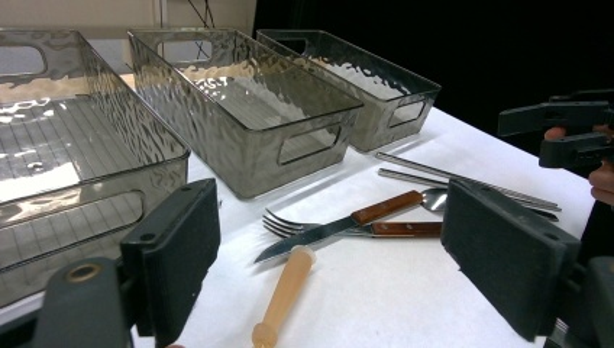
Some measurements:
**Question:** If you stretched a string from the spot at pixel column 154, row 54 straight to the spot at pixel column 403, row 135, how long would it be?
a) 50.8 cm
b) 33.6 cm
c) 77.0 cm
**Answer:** b

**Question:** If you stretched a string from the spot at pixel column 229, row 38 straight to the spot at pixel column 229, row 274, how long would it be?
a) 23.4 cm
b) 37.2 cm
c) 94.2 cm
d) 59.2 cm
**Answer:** b

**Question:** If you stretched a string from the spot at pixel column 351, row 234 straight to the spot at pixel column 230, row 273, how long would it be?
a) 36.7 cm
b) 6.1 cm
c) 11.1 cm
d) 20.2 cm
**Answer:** c

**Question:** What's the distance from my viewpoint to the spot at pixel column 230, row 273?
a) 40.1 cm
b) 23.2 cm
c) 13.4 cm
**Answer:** b

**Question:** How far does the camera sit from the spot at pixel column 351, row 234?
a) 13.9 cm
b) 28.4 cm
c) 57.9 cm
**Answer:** b

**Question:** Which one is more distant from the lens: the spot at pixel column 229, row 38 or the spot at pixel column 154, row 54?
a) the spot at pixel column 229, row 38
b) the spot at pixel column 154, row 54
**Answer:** a

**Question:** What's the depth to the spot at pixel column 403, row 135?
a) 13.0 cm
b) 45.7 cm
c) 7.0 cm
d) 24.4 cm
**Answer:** b

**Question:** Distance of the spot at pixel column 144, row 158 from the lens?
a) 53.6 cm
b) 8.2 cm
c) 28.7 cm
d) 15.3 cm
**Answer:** c

